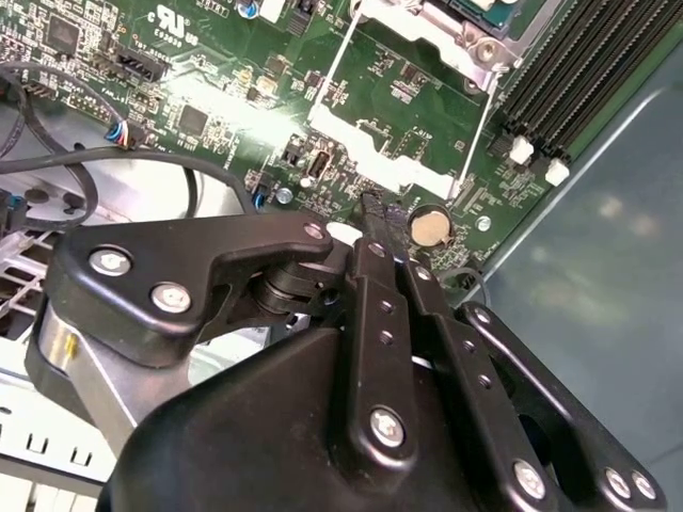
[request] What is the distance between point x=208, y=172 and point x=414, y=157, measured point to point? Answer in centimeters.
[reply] Around 9.5 centimeters
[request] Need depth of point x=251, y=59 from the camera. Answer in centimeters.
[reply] Around 17.6 centimeters
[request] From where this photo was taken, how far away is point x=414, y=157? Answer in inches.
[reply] Around 7.8 inches
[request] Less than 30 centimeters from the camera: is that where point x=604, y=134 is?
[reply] Yes
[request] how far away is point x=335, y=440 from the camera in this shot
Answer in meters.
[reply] Around 0.062 meters
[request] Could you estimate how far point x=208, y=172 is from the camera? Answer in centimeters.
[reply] Around 19.3 centimeters
